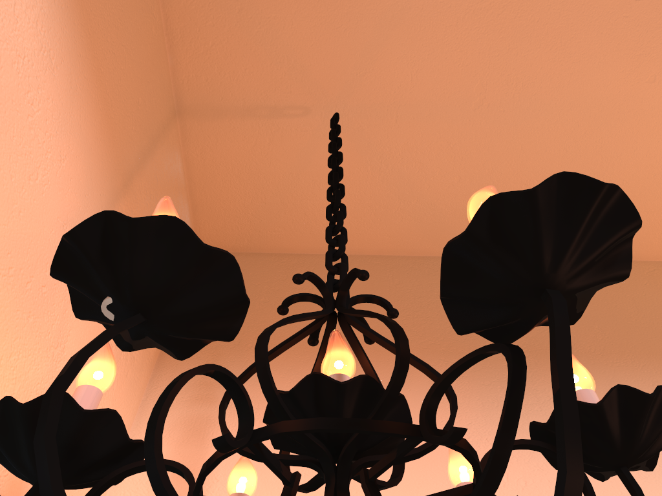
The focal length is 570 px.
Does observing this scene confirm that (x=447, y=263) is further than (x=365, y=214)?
No

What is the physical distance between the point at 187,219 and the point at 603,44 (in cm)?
101

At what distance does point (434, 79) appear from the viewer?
1247mm

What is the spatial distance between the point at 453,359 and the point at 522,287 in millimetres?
879

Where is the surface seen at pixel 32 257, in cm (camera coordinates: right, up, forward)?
(-35, 2, 66)

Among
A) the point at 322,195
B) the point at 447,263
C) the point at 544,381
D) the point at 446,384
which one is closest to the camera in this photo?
the point at 447,263

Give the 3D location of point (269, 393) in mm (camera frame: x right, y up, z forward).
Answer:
(-51, -102, 475)

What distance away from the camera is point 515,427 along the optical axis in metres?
0.32

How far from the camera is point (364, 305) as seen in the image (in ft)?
4.43

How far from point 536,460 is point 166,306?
84 cm

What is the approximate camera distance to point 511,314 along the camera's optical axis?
37 cm

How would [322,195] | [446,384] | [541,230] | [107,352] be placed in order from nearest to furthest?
[541,230]
[446,384]
[107,352]
[322,195]

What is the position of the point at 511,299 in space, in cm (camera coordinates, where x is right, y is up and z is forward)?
(11, -2, 36)

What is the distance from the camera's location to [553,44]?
1.20m

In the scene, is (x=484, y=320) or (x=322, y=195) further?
(x=322, y=195)

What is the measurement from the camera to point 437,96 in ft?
4.17

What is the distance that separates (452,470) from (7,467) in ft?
1.56

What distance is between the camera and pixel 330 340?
0.62 meters

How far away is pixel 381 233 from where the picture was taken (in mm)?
1493

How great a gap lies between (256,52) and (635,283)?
108cm

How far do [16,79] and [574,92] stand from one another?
3.62 ft

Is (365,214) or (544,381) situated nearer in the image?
(544,381)

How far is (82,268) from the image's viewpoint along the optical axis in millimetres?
390
